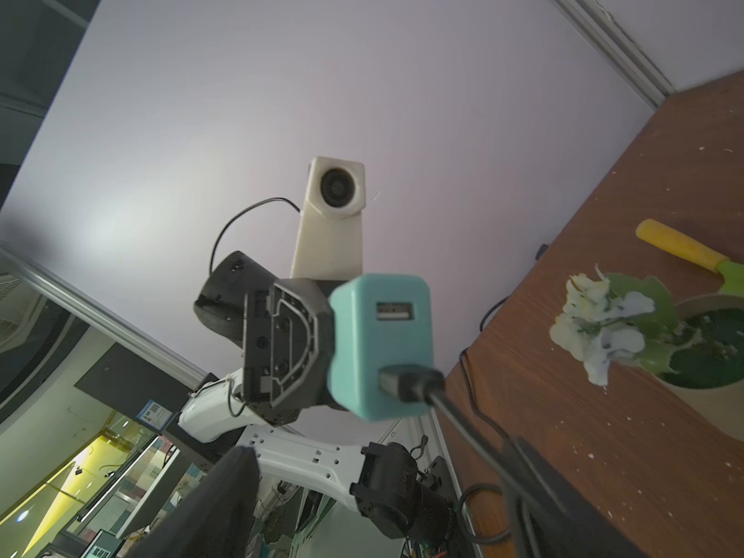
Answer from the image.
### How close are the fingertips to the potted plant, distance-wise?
0.286 m.

